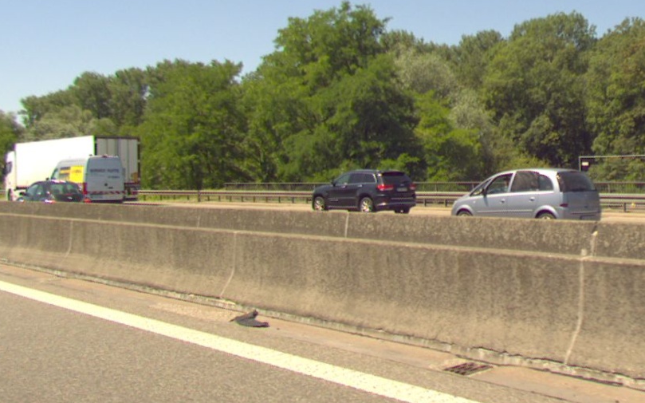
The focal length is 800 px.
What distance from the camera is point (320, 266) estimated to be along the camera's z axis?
8.35m

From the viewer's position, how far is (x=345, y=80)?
5362 cm

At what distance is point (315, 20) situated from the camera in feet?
196

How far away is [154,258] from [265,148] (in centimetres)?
4498

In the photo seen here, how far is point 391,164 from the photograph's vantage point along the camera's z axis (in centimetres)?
5175

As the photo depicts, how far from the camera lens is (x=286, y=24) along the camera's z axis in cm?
5930

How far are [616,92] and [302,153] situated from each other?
3238cm

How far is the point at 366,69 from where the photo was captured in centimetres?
5631

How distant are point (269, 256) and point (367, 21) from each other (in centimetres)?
5097

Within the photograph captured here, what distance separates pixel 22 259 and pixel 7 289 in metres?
3.03

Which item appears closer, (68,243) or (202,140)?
(68,243)

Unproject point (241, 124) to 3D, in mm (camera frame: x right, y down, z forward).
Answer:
(-6443, -6334, 68924)

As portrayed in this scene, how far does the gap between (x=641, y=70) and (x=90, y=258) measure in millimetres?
65123

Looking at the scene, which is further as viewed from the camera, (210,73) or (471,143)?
(210,73)

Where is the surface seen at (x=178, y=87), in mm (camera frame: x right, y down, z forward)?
(-11289, -9033, 67708)

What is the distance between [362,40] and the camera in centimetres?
5773

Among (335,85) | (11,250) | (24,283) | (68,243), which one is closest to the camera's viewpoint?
(24,283)

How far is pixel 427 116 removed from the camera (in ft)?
181

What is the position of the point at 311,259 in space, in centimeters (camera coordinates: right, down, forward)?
(-9, 59, 853)

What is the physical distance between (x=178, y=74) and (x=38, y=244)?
56456 millimetres

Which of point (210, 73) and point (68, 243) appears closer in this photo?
point (68, 243)

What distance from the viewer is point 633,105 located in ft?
240

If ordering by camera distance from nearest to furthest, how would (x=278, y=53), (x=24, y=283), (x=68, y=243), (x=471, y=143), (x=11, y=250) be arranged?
(x=24, y=283), (x=68, y=243), (x=11, y=250), (x=471, y=143), (x=278, y=53)
